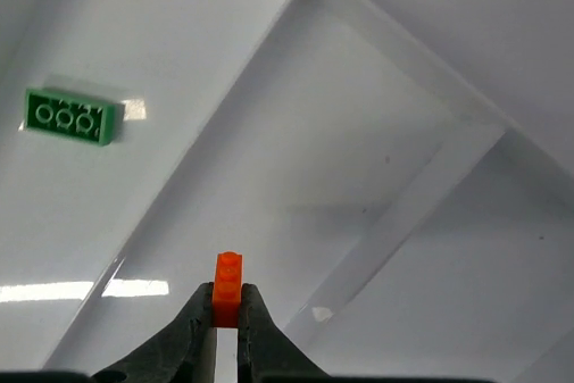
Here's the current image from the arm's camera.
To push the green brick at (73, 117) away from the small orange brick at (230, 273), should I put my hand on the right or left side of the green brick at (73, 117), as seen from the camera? Right.
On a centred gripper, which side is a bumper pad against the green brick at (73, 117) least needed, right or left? Right.
